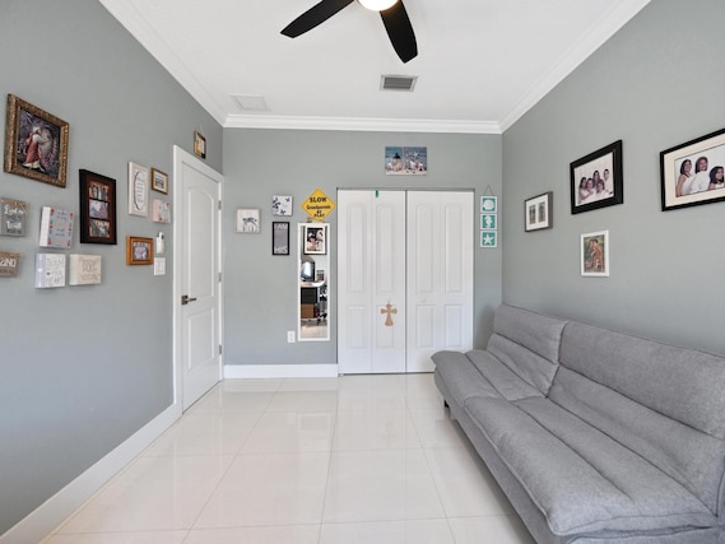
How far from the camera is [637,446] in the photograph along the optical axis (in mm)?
1372

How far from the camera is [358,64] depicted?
2.68 m

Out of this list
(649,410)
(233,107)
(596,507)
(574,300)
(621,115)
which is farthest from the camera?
(233,107)

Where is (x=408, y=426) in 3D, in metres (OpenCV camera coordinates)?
(0.35, 1.17, 2.61)

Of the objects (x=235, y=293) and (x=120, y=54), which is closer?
(x=120, y=54)

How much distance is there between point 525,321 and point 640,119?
1.42 meters

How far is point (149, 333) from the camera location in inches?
96.4

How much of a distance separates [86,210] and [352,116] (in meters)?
2.56

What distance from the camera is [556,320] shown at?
2230mm

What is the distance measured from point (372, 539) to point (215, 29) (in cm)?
308

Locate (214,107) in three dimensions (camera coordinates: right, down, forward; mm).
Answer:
(-1422, -1593, 3401)

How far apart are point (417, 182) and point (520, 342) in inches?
81.0

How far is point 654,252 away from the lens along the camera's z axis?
1818mm

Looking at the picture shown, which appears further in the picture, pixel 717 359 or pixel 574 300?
pixel 574 300

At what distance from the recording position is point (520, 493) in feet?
4.57

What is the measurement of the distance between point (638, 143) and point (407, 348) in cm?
274

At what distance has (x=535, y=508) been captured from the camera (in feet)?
4.22

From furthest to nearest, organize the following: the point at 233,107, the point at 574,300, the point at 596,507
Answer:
the point at 233,107, the point at 574,300, the point at 596,507

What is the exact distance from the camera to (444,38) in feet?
7.75

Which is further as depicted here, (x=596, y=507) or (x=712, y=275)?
(x=712, y=275)

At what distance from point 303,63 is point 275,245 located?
1.77 meters

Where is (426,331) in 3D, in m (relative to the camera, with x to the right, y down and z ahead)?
(0.73, 0.67, 3.85)

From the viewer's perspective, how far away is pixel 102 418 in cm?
200
